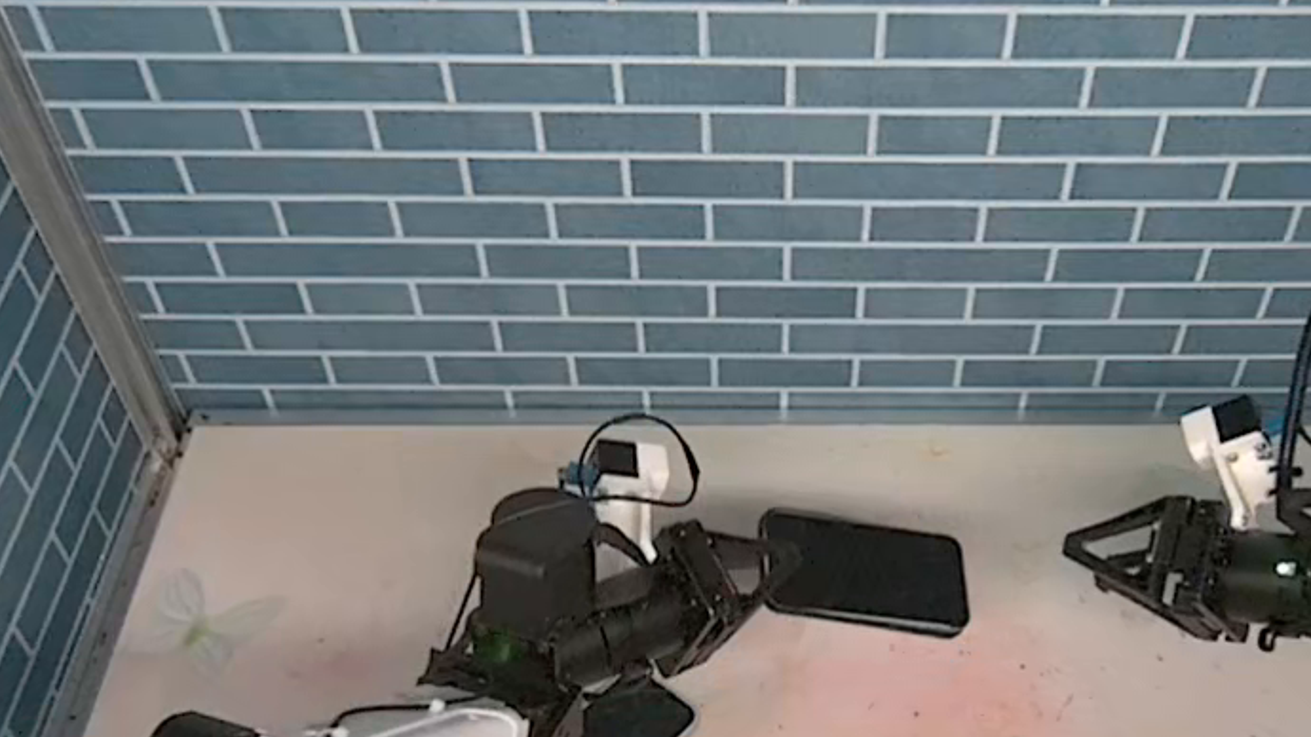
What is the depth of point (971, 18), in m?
0.98
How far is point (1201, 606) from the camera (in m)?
0.84
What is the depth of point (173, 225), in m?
1.12
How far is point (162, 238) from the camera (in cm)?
112.3
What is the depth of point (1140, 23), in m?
0.98
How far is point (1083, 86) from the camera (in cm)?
102.0
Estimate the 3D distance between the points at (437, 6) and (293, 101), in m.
0.14
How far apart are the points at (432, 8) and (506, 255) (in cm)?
21.6
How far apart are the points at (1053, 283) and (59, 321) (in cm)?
80.9
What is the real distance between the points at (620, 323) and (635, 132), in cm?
18.8
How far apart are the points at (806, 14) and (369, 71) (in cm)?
31.8
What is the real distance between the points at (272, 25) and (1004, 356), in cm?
63.6
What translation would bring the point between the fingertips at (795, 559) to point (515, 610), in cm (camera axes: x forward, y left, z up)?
-15.8, 15.2, -2.6
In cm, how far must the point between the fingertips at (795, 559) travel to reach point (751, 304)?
35.1
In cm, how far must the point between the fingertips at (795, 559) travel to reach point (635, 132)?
36.8
